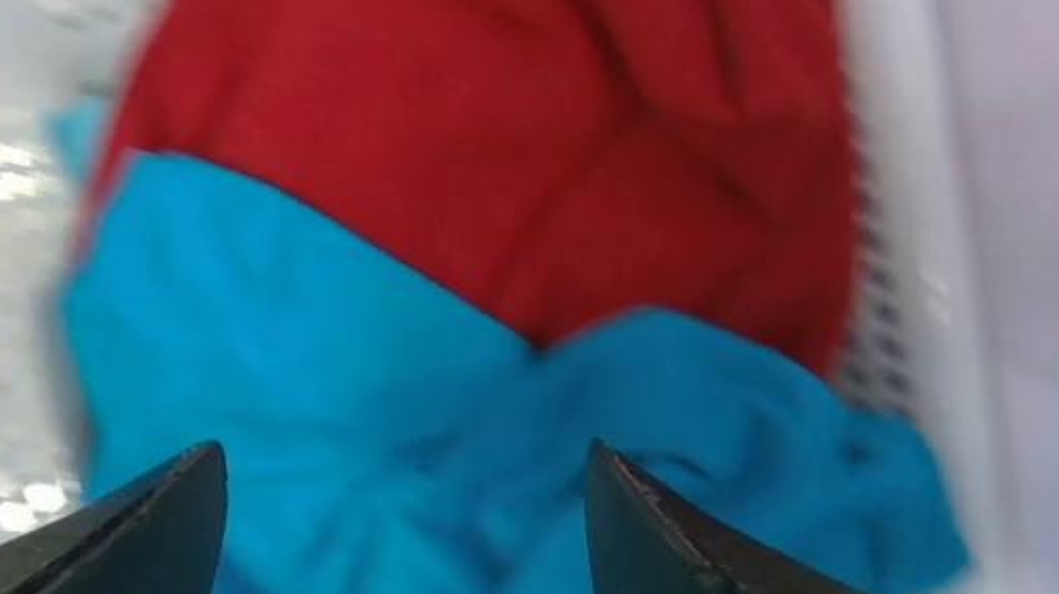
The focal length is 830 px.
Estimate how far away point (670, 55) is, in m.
0.179
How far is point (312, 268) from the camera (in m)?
0.211
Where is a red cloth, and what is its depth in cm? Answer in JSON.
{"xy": [520, 93], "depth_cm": 19.9}
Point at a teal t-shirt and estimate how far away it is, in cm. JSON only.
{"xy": [373, 553], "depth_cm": 21.8}
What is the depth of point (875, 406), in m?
0.244
